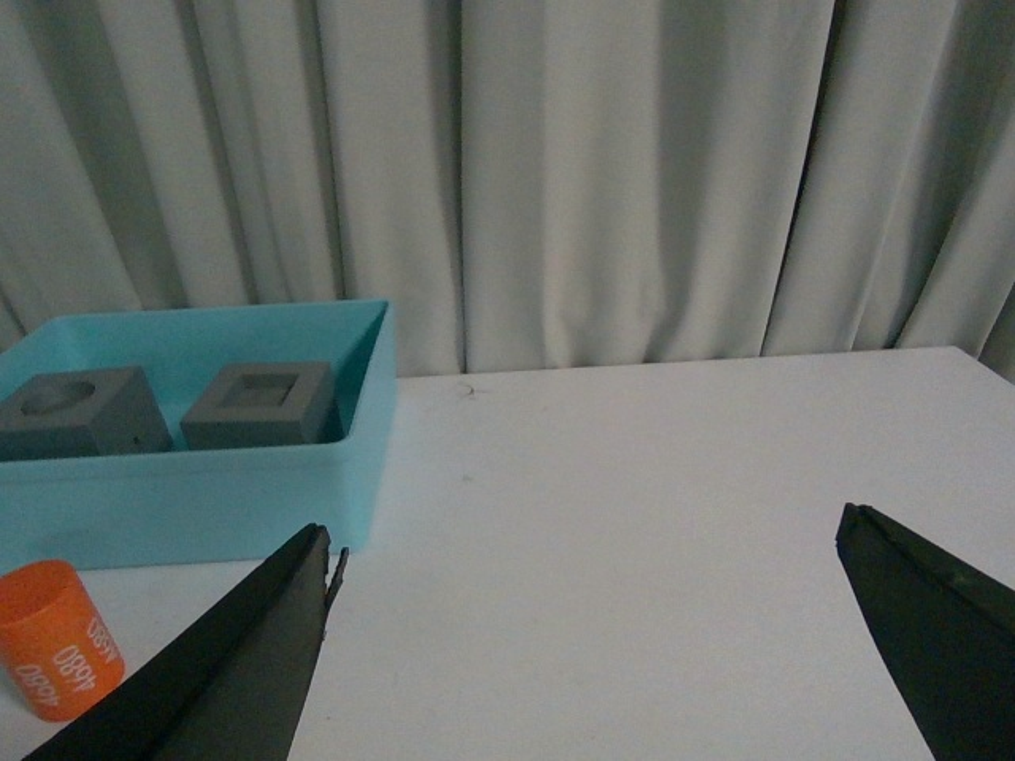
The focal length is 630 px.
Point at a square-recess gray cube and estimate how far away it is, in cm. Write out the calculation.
Position in the image: (259, 403)
Edges: (191, 407), (334, 401)
Apparent size = sqrt((334 - 191)**2 + (407 - 401)**2) = 143 px
Physical size ~ 10.9 cm
Distance from the camera = focal length * physical size / apparent size = 630 * 10.9 / 143 = 48.0 cm
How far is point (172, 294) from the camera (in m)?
0.625
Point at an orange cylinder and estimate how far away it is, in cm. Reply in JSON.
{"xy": [61, 658], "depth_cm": 33.5}
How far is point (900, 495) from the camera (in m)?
0.502
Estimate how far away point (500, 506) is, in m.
0.504
